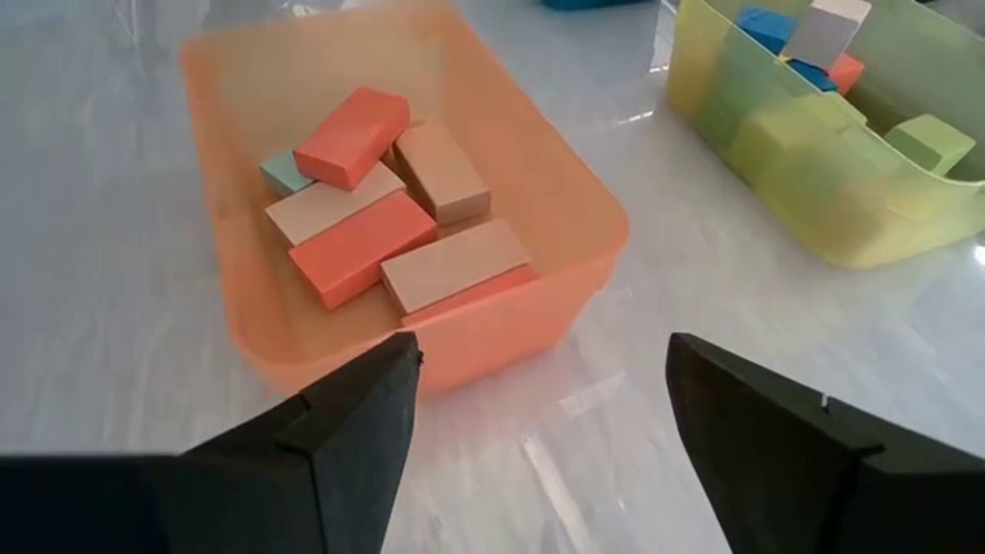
The lateral correction needed for the green cube at (x=931, y=143) is to the right.
The lateral correction needed for the orange plastic tray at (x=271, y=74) is to the left.
The approach-axis offset between the TCP and the orange plastic tray is 16.3 centimetres.
Along the gripper's pointing direction, the green cube at (x=931, y=143) lies ahead of the fingertips by 17.7 centimetres.
